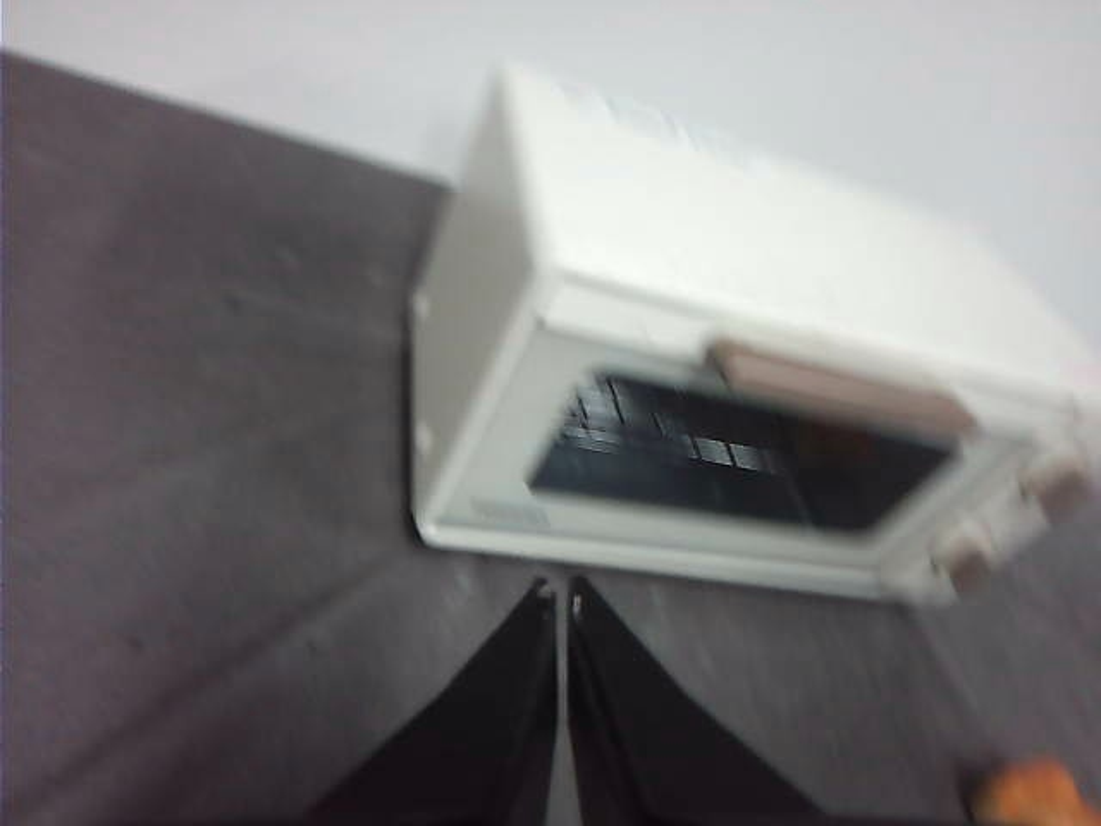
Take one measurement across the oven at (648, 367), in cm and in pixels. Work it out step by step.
Real span ≈ 38.7 cm
Opposite edges: (417, 287), (1051, 507)
Span in pixels = sqrt((1051 - 417)^2 + (507 - 287)^2) = 671 px
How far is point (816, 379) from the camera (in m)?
0.32
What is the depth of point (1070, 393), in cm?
38.8
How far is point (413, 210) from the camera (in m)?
0.68
